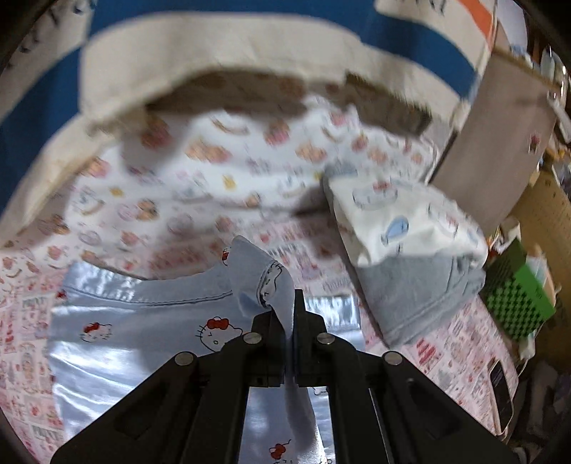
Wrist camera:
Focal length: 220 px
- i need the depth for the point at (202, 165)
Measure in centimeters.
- Roughly 21.2 cm.
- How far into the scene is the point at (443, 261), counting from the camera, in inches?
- Its depth is about 7.8 in.
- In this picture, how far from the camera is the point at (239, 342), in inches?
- The depth is 3.0 in.
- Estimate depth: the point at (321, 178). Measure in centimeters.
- Looks like 30.7 cm.
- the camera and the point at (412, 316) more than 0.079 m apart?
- yes
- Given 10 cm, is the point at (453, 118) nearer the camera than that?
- no
